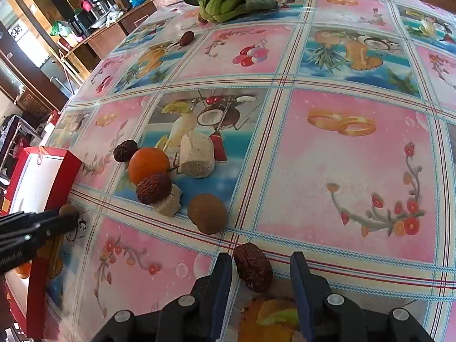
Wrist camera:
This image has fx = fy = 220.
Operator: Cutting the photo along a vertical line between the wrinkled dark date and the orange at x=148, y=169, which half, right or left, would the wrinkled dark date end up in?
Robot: right
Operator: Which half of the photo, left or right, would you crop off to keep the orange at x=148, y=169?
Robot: right
